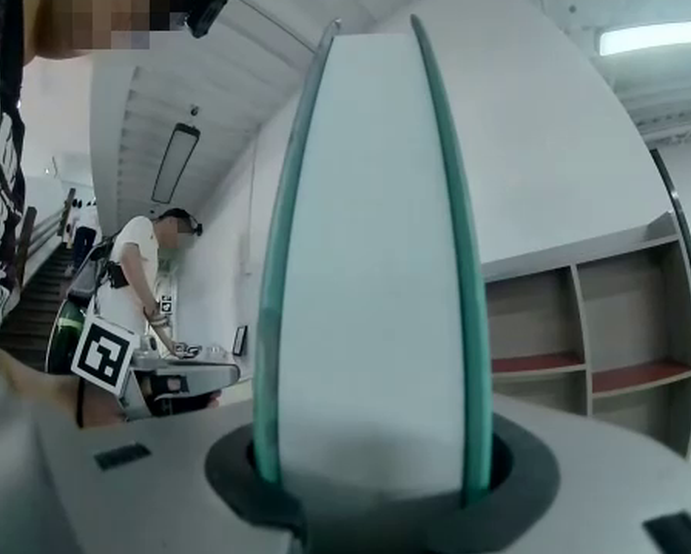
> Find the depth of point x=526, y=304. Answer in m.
approx. 0.49 meters
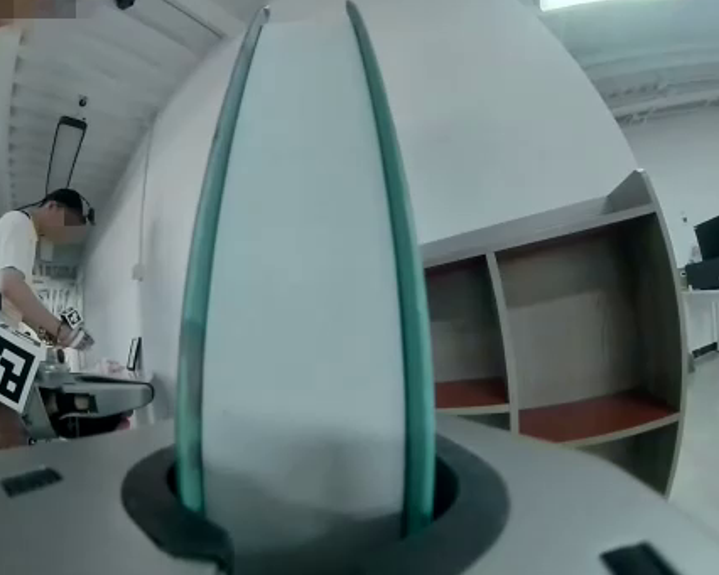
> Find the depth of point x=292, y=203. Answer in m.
approx. 0.07 meters
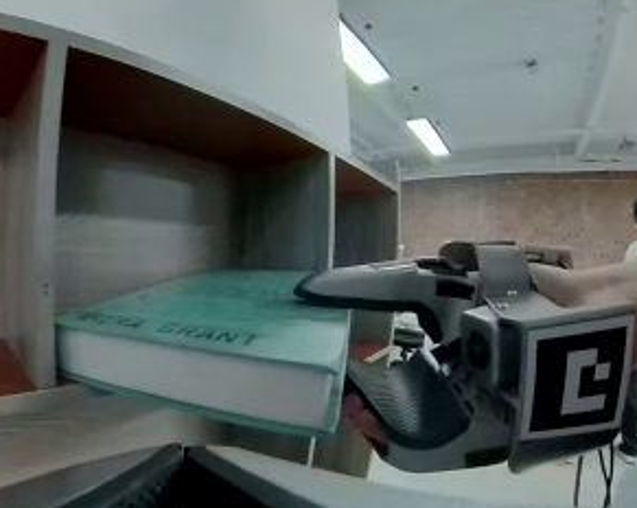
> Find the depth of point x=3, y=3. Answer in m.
approx. 0.17 meters
